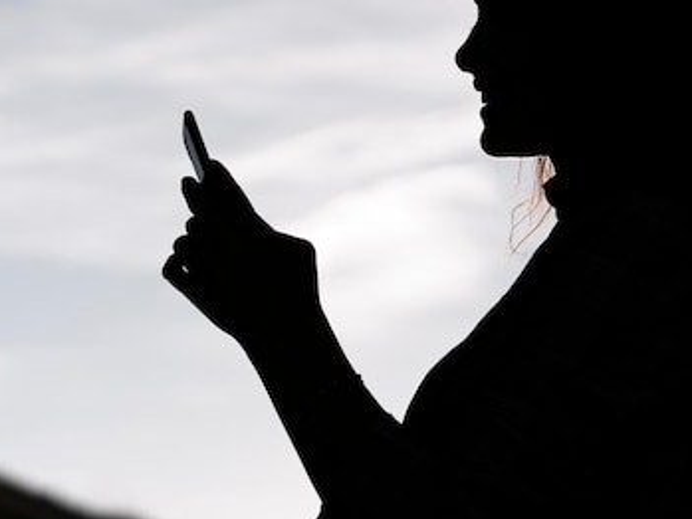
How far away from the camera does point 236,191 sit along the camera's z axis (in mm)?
1889

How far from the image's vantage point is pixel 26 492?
2414 inches

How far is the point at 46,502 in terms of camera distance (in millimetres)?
62349

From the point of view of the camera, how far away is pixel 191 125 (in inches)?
79.5

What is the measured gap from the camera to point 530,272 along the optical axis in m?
1.90

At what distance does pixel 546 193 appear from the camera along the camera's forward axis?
6.72ft
